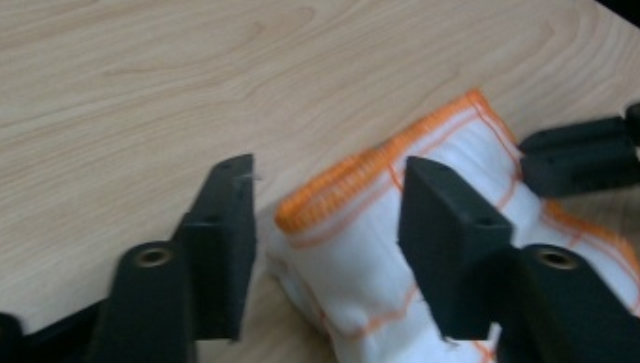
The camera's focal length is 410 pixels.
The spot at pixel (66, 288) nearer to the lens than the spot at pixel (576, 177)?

Yes

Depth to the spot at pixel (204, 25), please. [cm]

Around 23.5 cm

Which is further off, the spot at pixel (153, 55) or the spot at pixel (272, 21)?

The spot at pixel (272, 21)

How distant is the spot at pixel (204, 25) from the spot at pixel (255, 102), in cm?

Around 6.6 cm

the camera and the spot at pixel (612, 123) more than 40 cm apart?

No

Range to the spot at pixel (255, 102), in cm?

Around 21.1 cm

